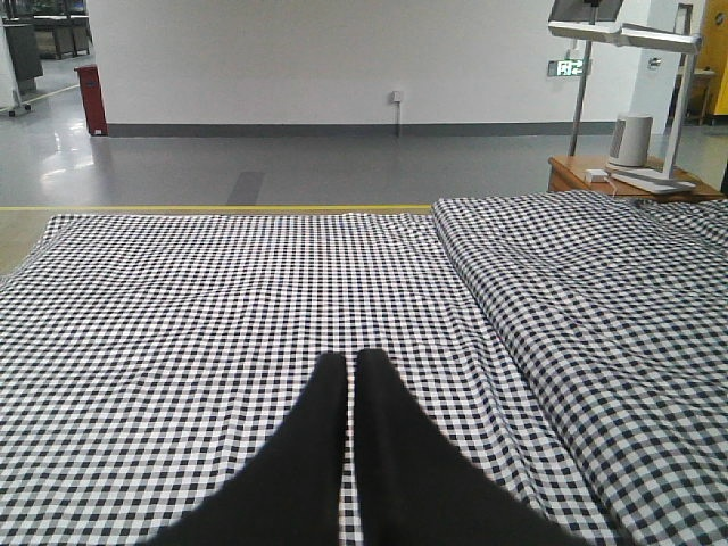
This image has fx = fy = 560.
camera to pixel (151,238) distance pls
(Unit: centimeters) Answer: It's roughly 141.9 cm from the lens.
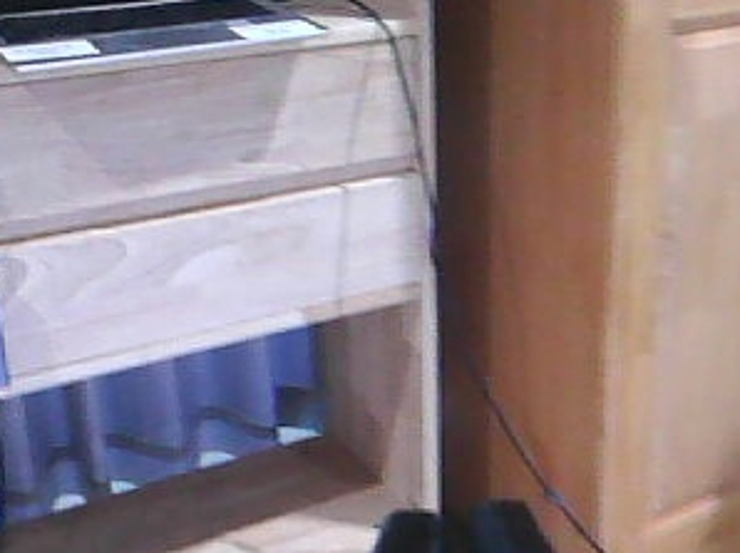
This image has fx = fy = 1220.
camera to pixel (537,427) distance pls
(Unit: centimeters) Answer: It's roughly 153.9 cm from the lens.
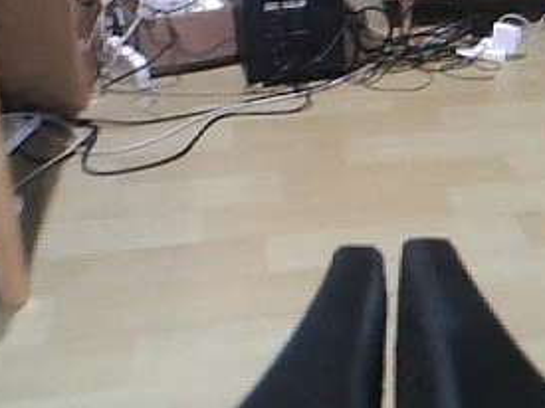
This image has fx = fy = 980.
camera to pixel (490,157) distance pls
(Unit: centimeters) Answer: It's roughly 206.4 cm from the lens.
